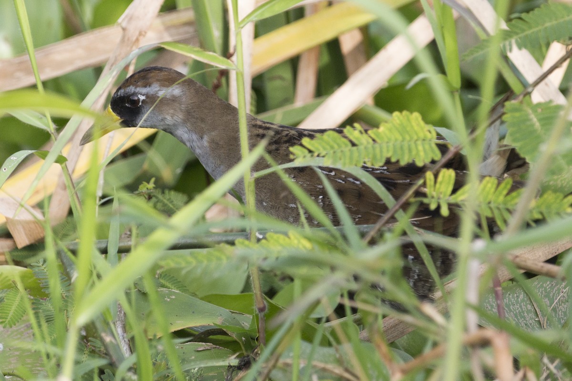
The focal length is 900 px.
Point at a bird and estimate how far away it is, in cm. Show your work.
Position in the image: (273, 195)
Opposite edges: (119, 86), (454, 257)
Size in the image = sqrt((454 - 119)^2 + (257 - 86)^2) = 376 px
Real size: about 16.6 cm
Depth = focal length * real size / size in the image = 900 * 16.6 / 376 = 39.7 cm
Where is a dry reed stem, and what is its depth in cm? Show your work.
Position in the image: (369, 77)
Opposite edges: (303, 128), (429, 24)
Size in the image = sqrt((429 - 303)^2 + (128 - 24)^2) = 163 px
Real size: about 8.2 cm
Depth = focal length * real size / size in the image = 900 * 8.2 / 163 = 45.3 cm
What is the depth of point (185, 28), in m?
0.470
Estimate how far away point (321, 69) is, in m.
0.515
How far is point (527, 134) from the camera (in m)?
0.266
